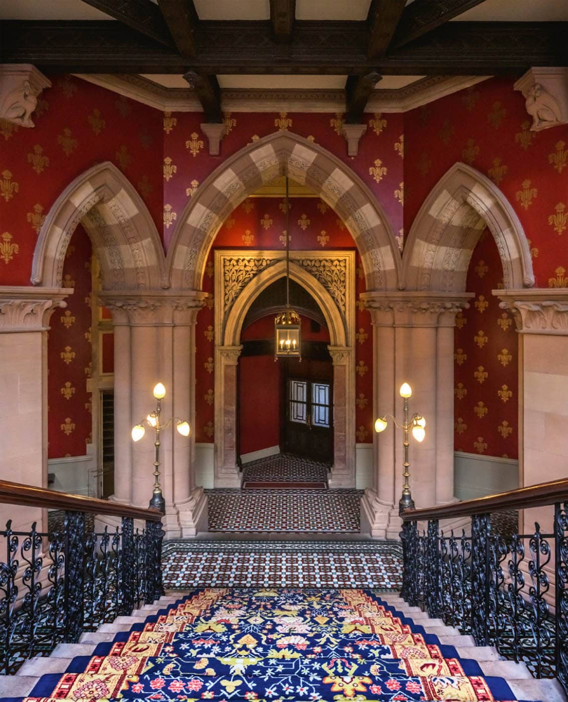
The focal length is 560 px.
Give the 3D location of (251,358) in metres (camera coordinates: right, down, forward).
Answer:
(-0.67, 0.16, 11.50)

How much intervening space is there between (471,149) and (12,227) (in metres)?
4.52

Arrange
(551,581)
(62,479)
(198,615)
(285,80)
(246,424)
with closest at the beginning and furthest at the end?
(198,615), (551,581), (285,80), (62,479), (246,424)

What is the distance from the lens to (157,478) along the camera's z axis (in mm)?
5871

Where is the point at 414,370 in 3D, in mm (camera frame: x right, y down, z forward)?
(1574, 239, 6719)

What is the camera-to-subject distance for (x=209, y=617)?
3.72m

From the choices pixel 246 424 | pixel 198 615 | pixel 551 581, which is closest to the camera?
pixel 198 615

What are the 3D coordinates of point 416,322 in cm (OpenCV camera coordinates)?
(159, -35, 669)

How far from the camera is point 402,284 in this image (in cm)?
665

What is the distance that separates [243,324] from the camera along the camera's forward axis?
9.98 metres

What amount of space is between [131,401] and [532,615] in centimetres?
502

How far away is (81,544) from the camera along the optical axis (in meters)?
3.21

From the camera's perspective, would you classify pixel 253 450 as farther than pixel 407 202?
Yes

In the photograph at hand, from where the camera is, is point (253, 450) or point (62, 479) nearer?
point (62, 479)

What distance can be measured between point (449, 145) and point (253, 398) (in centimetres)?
683

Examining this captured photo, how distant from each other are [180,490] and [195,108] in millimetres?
4643

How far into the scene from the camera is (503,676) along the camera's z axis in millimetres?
2432

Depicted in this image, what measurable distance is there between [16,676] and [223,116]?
604 centimetres

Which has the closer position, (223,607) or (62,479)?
(223,607)

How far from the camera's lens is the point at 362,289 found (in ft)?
31.3

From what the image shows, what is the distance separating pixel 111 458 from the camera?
9.16 metres

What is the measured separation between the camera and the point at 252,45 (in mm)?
4543

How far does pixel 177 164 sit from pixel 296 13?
108 inches
